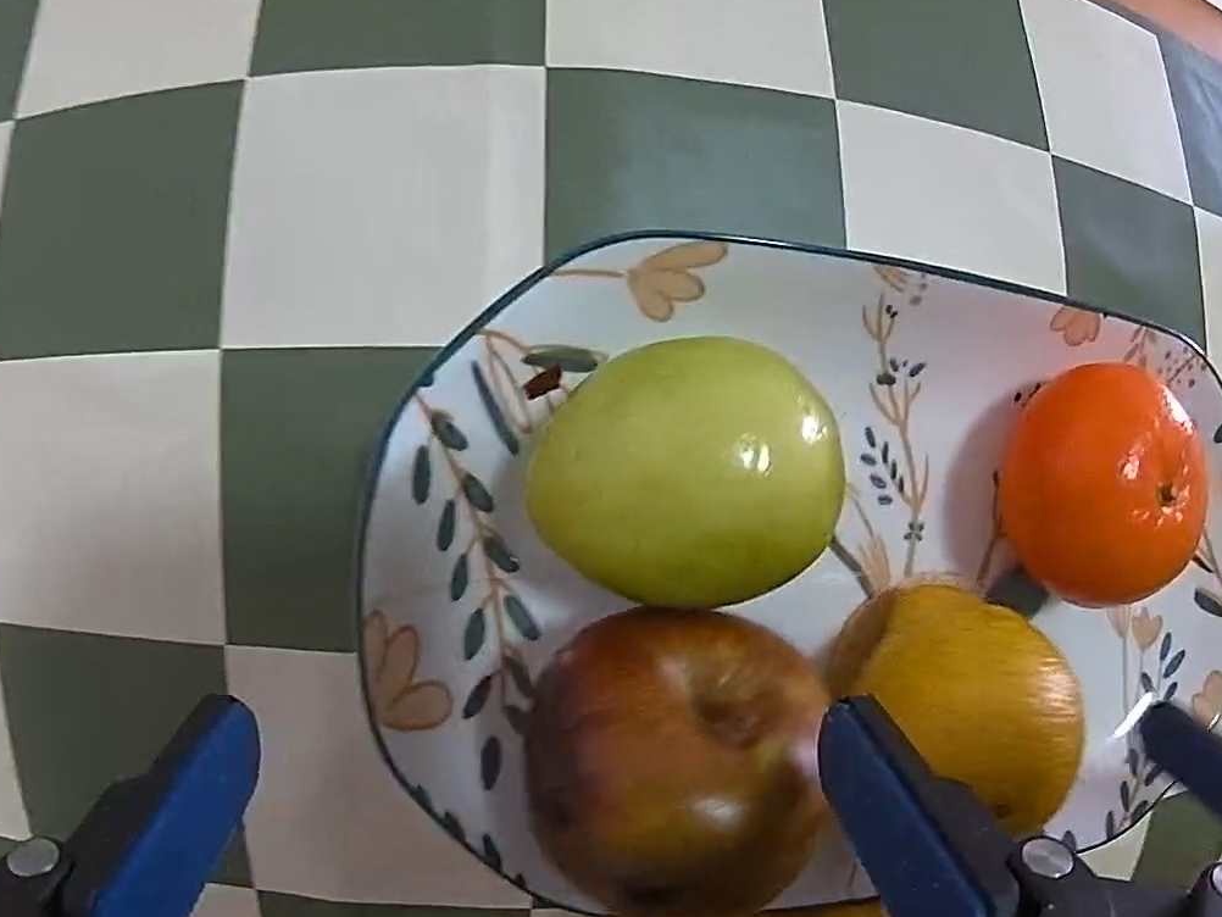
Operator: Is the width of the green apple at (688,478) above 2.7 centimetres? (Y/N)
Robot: Y.
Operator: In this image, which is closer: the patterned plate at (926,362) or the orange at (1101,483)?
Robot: The orange.
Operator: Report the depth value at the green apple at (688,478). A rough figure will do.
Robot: 12 centimetres.
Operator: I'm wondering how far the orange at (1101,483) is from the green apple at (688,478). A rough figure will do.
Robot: 10 centimetres.
